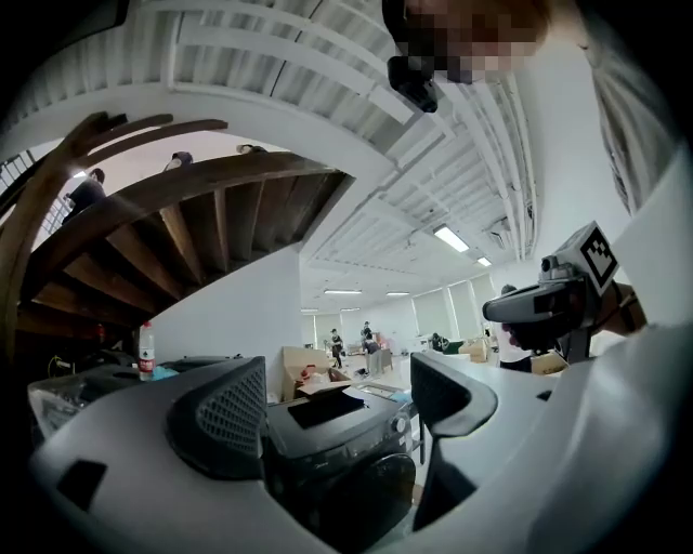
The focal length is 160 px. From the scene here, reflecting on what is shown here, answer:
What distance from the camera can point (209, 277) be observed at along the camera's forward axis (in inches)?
55.15

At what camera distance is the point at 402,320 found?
20.828 feet

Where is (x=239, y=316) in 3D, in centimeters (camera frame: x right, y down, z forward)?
(-109.3, 42.4, 152.0)

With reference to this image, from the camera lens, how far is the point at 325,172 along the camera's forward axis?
105.6cm

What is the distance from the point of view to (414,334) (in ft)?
19.139

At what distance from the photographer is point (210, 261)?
123.0cm

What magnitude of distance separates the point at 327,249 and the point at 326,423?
2.456m

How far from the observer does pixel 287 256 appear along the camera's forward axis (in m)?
2.045

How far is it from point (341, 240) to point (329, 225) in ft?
2.546

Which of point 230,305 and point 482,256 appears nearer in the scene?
point 230,305

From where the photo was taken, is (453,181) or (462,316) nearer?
(453,181)

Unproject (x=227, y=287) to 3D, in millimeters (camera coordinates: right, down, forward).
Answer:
(-1223, 118, 1510)

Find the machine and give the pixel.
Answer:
(336, 464)

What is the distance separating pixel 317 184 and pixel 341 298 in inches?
169.12

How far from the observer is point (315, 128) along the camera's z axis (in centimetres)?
76.8

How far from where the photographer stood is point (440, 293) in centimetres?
552.6

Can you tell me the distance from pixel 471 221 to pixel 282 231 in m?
2.887

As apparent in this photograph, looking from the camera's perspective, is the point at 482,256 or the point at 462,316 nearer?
the point at 482,256
